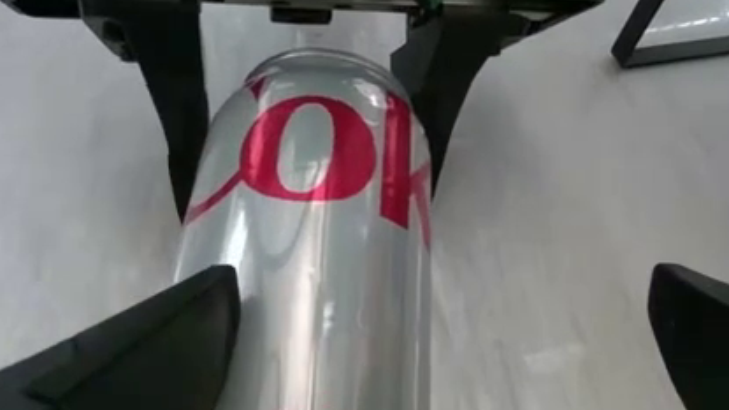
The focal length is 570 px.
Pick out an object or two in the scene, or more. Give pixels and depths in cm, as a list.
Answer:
- silver can [301, 275]: 11.4 cm

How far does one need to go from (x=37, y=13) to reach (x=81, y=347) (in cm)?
12.6

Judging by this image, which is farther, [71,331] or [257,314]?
[71,331]

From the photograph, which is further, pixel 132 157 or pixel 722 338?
pixel 132 157

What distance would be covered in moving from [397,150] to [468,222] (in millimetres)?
75

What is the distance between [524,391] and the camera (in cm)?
17.1

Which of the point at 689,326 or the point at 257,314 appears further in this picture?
the point at 257,314

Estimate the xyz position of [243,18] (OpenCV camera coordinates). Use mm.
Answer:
(-54, -84, 259)

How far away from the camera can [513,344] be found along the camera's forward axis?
0.18 m

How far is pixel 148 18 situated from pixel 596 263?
0.16 metres

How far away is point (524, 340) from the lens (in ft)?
0.59

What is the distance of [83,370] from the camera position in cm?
6.7

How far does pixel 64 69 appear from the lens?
0.772ft

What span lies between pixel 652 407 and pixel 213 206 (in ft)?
0.47

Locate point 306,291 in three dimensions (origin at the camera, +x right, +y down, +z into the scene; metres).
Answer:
(-0.011, 0.017, 0.113)

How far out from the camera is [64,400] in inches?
2.38

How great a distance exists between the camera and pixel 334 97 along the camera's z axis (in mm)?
138

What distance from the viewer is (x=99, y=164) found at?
0.691 feet
